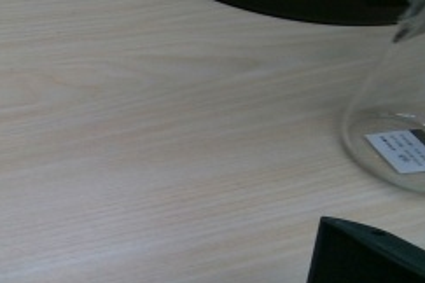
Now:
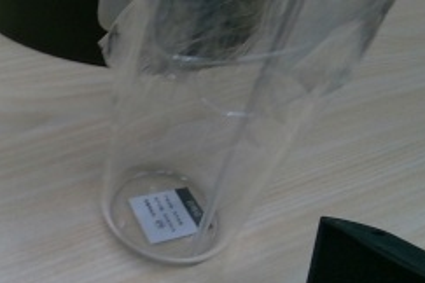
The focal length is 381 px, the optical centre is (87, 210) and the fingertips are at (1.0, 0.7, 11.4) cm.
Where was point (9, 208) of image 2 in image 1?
[250, 135]
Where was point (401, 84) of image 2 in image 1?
out of view
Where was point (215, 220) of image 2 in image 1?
out of view
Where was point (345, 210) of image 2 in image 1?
out of view
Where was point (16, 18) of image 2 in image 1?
out of view
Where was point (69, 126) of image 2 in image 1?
[281, 71]
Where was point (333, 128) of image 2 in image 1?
out of view
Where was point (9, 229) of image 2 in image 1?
[255, 152]
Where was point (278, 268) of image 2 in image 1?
out of view
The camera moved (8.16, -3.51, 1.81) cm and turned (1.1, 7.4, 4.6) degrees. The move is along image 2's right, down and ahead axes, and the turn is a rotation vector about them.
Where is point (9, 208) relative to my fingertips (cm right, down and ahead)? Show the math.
Same point in image 1: (250, 135)
Lens distortion: small
Corrected for the turn = (250, 135) rotated by (-1.1, -7.4, -4.6) degrees = (188, 135)
Parallax in x = 188 − 9 = 179 px
Pixels from centre = 188 − 87 = 101 px
Depth = (focal length × move right − pixels from centre × move ahead) ÷ parallax = (381 × 8.16 − 101 × 1.81) ÷ 179 = (3108.96 − 182.81) ÷ 179 = 2926.15 ÷ 179 = 16.3 cm
Right of the camera = (x − centre x) × depth ÷ focal length = (9 − 87) × 16.3 ÷ 381 = -3.3 cm
Down from the camera = (y − centre y) × depth ÷ focal length = (208 − 210) × 16.3 ÷ 381 = -0.1 cm
From the fingertips = (right, down, depth) − fingertips = (-3.3, -0.1, 16.3) − (1.0, 0.7, 11.4) = (-4.3, -0.8, 4.9) cm
Between the fingers? no
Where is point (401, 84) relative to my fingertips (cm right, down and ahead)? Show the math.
Same point in image 1: out of view, so can't triangulate
Depth ≈ 25.7 cm
Right of the camera ≈ 21.4 cm
Down from the camera ≈ -8.6 cm
From the fingertips = (right, down, depth) − fingertips = (21.4, -8.6, 25.7) − (1.0, 0.7, 11.4) = (20.4, -9.3, 14.3) cm
Between the fingers? no
